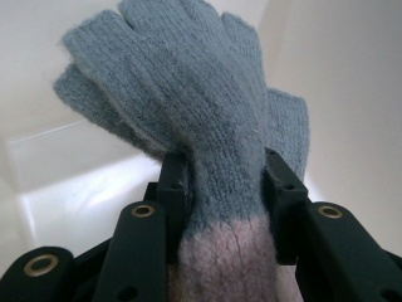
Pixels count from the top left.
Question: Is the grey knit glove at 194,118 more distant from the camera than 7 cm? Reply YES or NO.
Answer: YES.

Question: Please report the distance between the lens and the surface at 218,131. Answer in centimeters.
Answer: 9 cm.

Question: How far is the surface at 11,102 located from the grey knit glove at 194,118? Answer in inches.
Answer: 6 in.

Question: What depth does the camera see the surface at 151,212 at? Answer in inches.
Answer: 3 in.

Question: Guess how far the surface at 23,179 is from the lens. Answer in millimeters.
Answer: 193 mm.

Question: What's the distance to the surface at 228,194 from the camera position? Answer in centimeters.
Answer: 9 cm.

